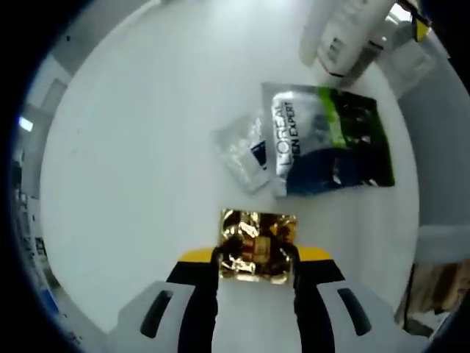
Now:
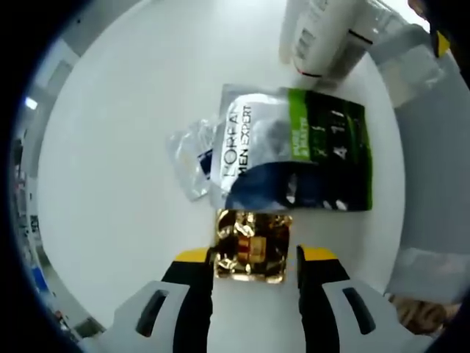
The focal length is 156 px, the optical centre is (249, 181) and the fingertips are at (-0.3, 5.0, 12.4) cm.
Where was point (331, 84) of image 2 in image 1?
[348, 82]
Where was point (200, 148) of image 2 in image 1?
[251, 141]
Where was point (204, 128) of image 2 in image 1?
[251, 123]
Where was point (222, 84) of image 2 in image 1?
[259, 84]
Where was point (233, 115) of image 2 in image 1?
[278, 110]
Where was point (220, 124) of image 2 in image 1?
[267, 119]
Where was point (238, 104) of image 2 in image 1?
[279, 100]
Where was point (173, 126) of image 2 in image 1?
[217, 123]
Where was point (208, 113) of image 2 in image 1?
[252, 109]
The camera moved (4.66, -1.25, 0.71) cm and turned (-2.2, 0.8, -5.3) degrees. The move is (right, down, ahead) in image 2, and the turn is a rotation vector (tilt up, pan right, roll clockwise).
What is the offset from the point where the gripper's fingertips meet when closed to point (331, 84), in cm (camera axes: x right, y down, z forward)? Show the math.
Match in image 1: (348, 82)
Lens distortion: too large to triangulate
Estimated depth: about 13.3 cm
Right of the camera: about 9.3 cm
Down from the camera: about -10.9 cm
Offset = (right, down, depth) - fingertips = (9.3, -10.9, 13.3) - (-0.3, 5.0, 12.4) = (9.6, -15.9, 0.9) cm
Between the fingers? no
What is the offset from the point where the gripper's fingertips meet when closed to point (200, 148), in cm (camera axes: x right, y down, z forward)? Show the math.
Match in image 1: (251, 141)
Lens distortion: small
With the camera's turn undone = (251, 141) rotated by (2.2, -0.8, 5.3) degrees = (253, 135)
Shift in x = 253 - 200 = 53 px
Pixels from centre = 253 - 249 = 4 px
Depth = (focal length * move right - pixels from centre * move ahead) / shift = (156 * 4.66 - 4 * 0.71) / 53 = (726.96 - 2.84) / 53 = 724.12 / 53 = 13.7 cm
Right of the camera: about -4.5 cm
Down from the camera: about -3.0 cm
Offset = (right, down, depth) - fingertips = (-4.5, -3.0, 13.7) - (-0.3, 5.0, 12.4) = (-4.2, -8.0, 1.3) cm
Between the fingers? no
